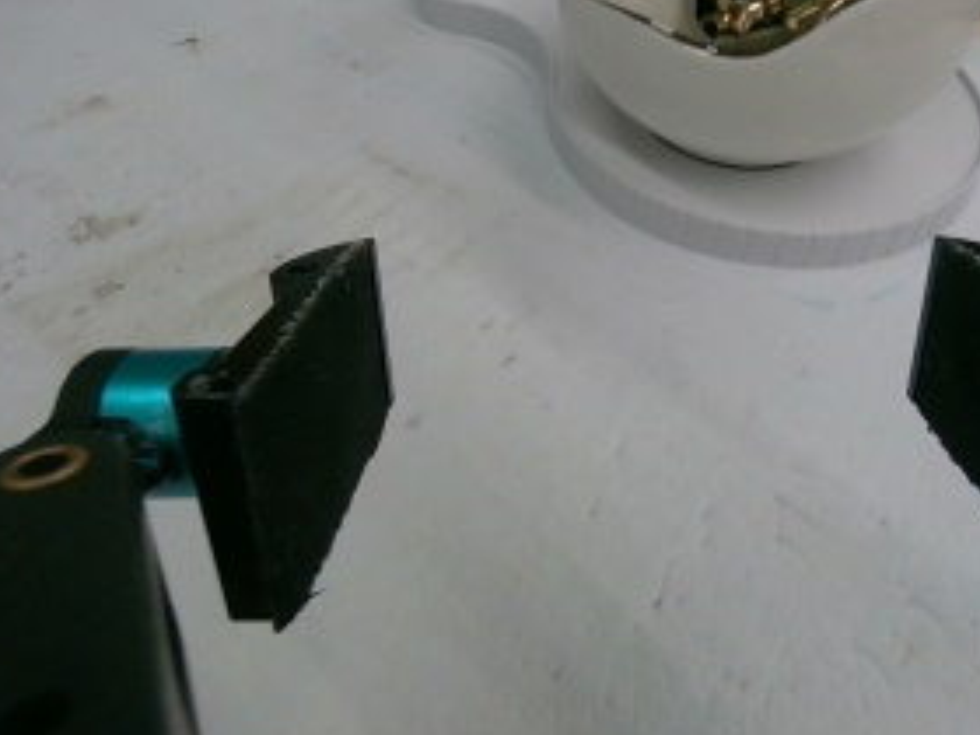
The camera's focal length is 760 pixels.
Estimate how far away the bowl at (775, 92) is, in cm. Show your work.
Physical size ~ 11.7 cm
Edge pixels: (568, 38), (974, 38)
Size in the image = 974 - 568 = 406 px
Distance = focal length * physical size / size in the image = 760 * 11.7 / 406 = 21.9 cm
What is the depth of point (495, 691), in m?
0.16
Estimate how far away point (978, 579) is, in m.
0.18
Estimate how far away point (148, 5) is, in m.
0.34
